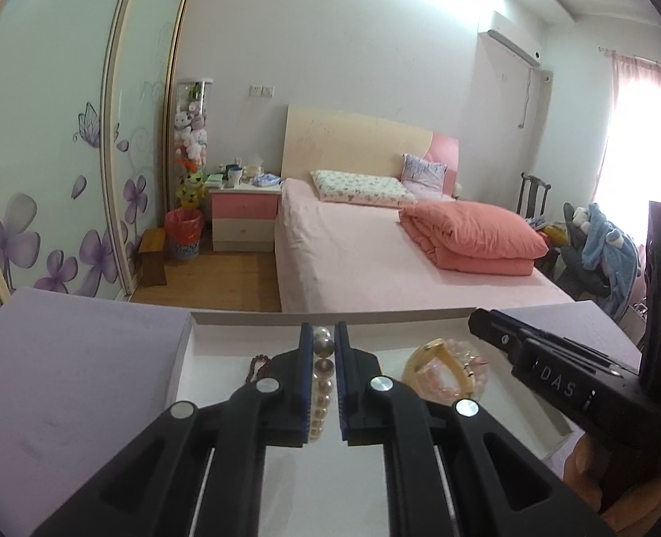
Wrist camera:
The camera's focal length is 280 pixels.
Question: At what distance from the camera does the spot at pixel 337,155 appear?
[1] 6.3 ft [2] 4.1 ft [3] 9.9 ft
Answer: [1]

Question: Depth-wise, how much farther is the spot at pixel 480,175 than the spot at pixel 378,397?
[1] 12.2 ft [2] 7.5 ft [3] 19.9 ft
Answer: [2]

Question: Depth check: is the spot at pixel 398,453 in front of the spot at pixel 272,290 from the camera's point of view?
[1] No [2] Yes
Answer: [2]

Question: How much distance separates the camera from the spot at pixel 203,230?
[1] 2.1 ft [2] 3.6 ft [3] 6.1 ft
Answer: [3]

